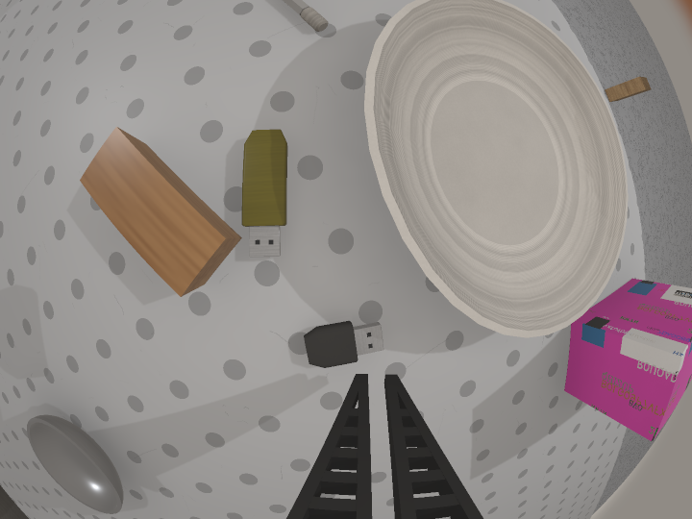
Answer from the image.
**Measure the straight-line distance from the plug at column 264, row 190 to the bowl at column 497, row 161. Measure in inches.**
My estimate is 4.3 inches.

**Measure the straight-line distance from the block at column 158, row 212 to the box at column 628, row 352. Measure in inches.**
My estimate is 9.2 inches.

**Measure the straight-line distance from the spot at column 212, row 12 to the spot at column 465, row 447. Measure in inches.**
My estimate is 11.4 inches.

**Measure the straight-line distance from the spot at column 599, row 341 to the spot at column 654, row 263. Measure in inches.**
My estimate is 83.0 inches.

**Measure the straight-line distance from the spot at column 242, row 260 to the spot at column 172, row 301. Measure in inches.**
My estimate is 1.5 inches.

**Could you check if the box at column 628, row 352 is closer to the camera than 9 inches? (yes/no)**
Yes

